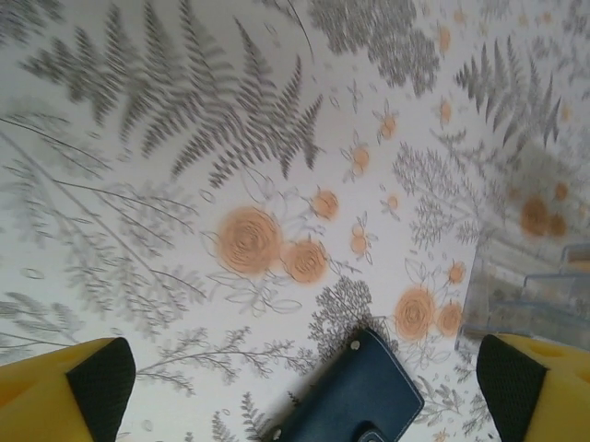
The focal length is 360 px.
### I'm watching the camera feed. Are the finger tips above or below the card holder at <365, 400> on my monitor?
Above.

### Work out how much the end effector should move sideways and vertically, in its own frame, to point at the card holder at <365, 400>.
Right: 0.042 meters, down: 0.135 meters.

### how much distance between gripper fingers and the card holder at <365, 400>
Around 0.168 meters.

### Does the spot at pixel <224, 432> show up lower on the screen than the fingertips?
Yes.

